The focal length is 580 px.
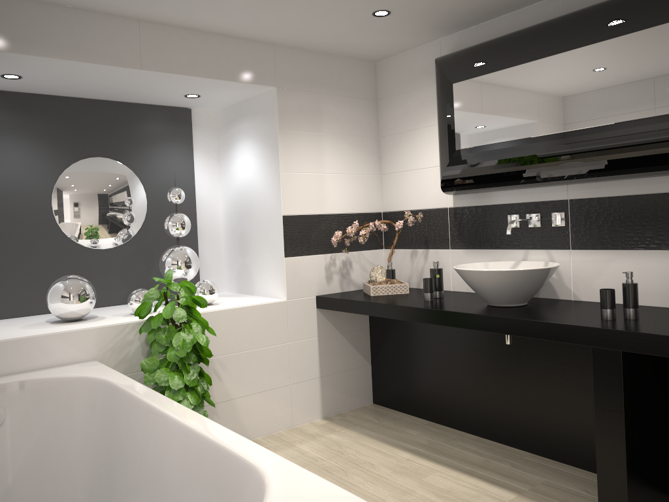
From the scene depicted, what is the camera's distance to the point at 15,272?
11.7ft

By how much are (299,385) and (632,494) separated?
2.08 meters

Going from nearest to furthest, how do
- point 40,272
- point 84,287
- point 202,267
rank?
point 84,287
point 40,272
point 202,267

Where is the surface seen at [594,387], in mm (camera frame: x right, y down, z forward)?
(1094, 655, 2434)

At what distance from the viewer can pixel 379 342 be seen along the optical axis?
4175 mm

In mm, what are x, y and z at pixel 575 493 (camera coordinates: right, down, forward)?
(1143, 1239, 2742)

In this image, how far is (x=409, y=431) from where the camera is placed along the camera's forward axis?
144 inches

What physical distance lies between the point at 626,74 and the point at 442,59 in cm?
119

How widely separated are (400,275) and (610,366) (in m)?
1.99

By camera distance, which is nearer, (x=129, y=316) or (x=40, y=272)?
(x=129, y=316)

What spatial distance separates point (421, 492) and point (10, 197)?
9.61 ft

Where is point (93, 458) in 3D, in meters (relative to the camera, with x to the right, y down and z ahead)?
(-1.10, 1.03, 2.63)

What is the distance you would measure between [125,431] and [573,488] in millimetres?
2098

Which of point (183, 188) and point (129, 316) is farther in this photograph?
point (183, 188)

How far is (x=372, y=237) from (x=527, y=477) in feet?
6.39

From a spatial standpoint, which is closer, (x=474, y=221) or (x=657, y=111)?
(x=657, y=111)

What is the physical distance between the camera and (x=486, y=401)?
346cm

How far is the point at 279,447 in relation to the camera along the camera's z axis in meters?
3.50

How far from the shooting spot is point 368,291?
153 inches

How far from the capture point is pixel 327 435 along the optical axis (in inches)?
144

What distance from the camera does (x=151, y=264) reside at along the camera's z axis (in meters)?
4.09

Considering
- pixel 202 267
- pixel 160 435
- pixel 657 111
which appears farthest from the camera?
pixel 202 267

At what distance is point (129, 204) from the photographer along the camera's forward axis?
397cm
